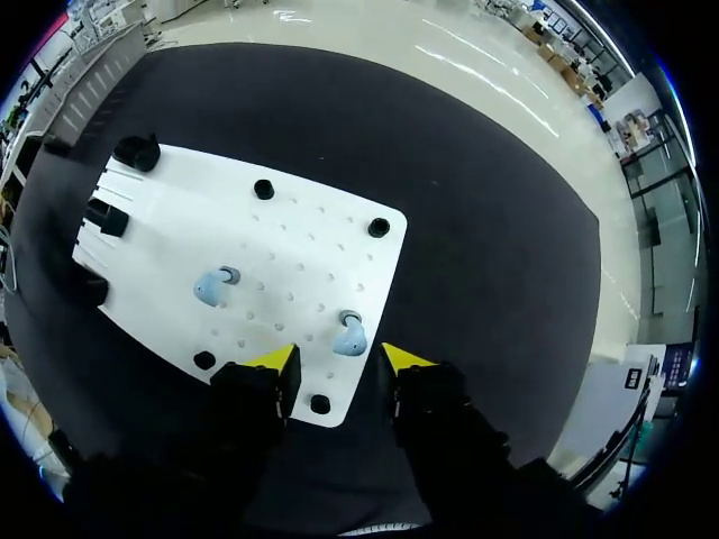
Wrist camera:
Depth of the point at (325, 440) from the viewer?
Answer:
Roughly 135 mm from the viewpoint.
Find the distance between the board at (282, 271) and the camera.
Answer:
Close to 147 mm.
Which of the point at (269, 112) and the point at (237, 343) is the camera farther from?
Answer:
The point at (269, 112) lies farther out.
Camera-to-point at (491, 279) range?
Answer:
The depth is 171 mm.
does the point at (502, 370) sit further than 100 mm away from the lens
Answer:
yes
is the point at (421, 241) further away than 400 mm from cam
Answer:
no
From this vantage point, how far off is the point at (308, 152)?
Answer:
Approximately 165 mm.
